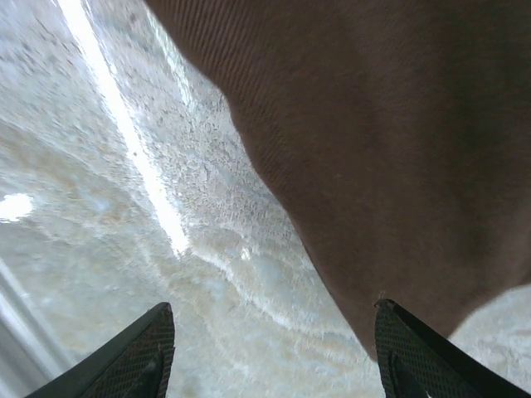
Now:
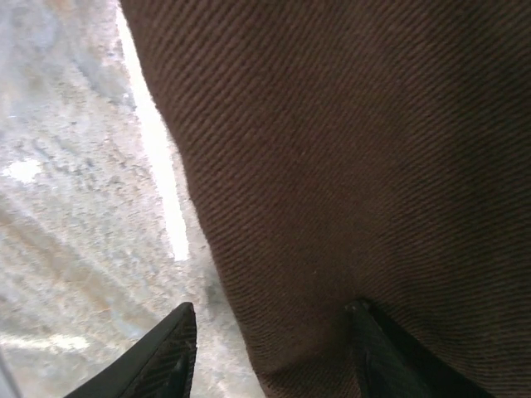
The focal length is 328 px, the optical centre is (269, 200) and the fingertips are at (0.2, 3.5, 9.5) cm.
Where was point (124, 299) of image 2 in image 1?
[86, 174]
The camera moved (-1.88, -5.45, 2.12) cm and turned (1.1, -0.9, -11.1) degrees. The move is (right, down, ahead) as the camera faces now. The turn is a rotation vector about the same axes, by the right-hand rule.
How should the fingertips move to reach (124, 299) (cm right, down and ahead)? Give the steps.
In image 1: (86, 174)
Lens distortion: small
Without the rotation = (86, 174) rotated by (-1.1, 0.9, 11.1) degrees = (101, 147)
Disparity in y = 147 - 299 = -152 px
Pixels from centre = 147 - 200 = -53 px
Depth = (focal length * move down - pixels from centre * move ahead) / disparity = (328 * (-5.45) - (-53) * 2.12) / (-152) = (-1787.6 - (-112.36)) / (-152) = -1675.24 / (-152) = 11.0 cm
Right of the camera = (x - centre x) * depth / focal length = (124 - 269) * 11.0 / 328 = -4.9 cm
Down from the camera = (y - centre y) * depth / focal length = (299 - 200) * 11.0 / 328 = 3.3 cm
Offset = (right, down, depth) - fingertips = (-4.9, 3.3, 11.0) - (0.2, 3.5, 9.5) = (-5.1, -0.2, 1.5) cm
Would closing now pinch that exact spot? no
